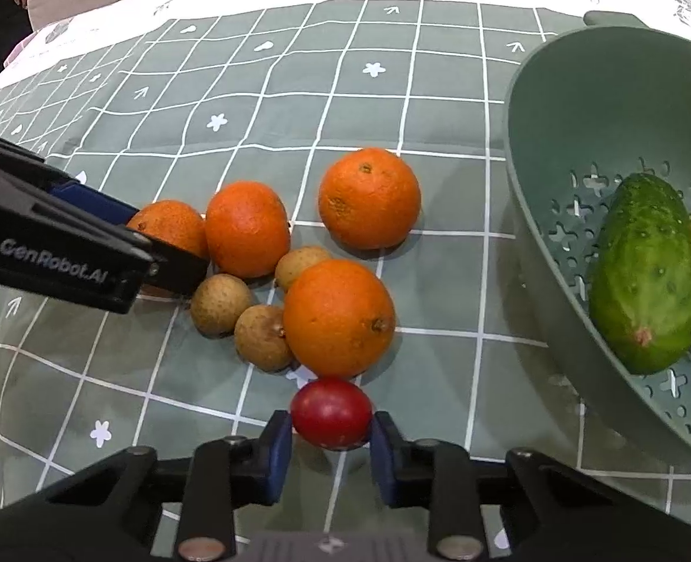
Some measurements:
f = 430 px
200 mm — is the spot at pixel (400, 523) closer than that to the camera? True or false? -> True
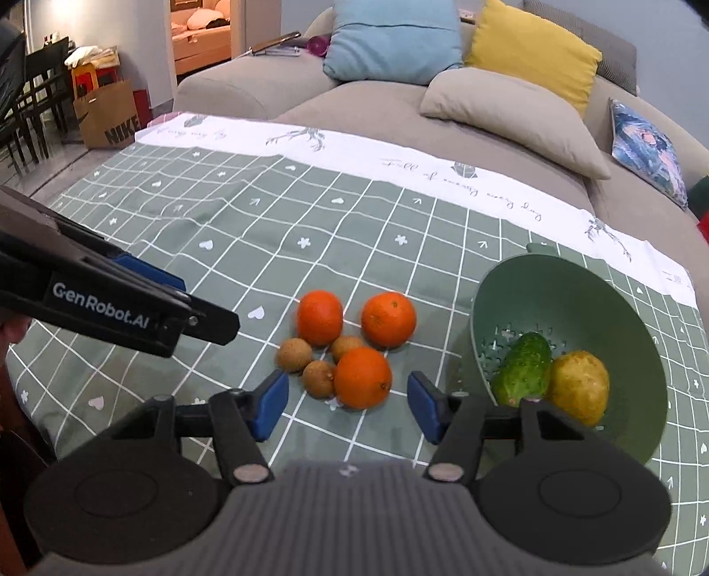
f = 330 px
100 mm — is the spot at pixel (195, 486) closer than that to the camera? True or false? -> True
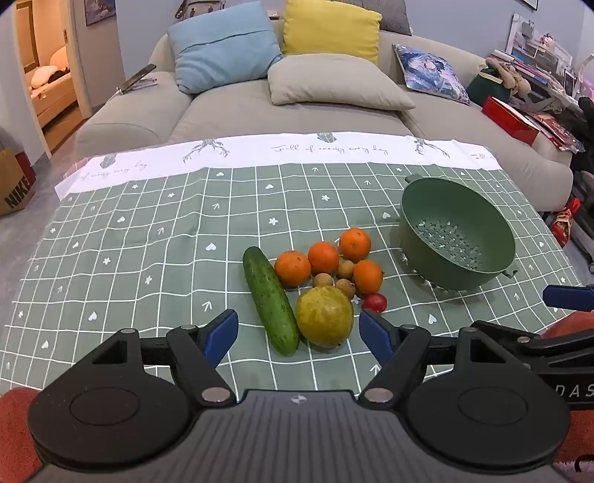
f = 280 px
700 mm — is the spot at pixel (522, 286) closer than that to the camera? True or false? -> True
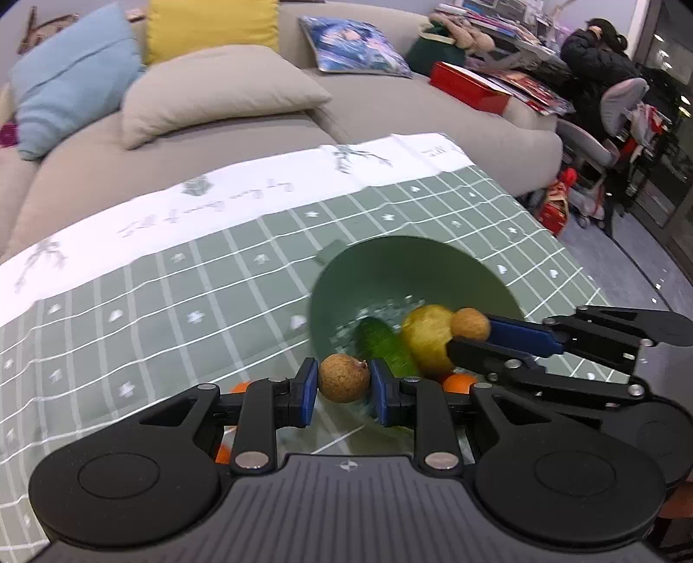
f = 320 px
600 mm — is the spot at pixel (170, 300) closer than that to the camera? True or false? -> True
